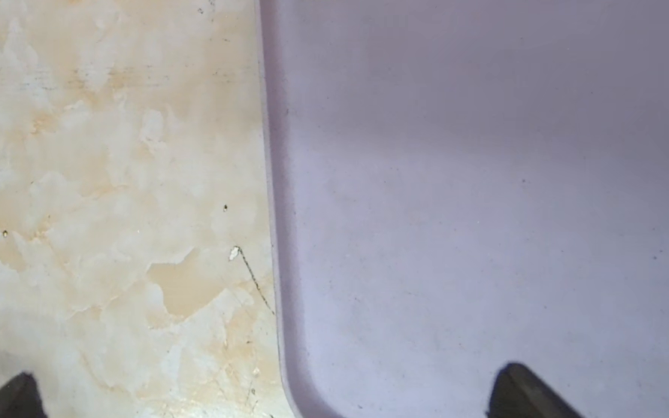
please estimate depth for the spot at (274,67)
In centimeters, please. Roughly is fine. Answer: 25 cm
What's the depth of the spot at (575,374) in this frame, in centimeters? Roughly is fine. Answer: 23 cm
What is the distance between the camera and the spot at (116,161), in centimeters? Roughly is fine. Answer: 27 cm
So how far away from us is the spot at (488,344) in this picture, in centimeters? Roughly is fine. Answer: 23 cm
I'd like the distance from the camera to the spot at (406,59). In centimeters, please. Roughly is fine. Answer: 23 cm
What depth would a depth sensor at the camera report for the spot at (387,237), in centimeters? Roughly is fine. Answer: 24 cm
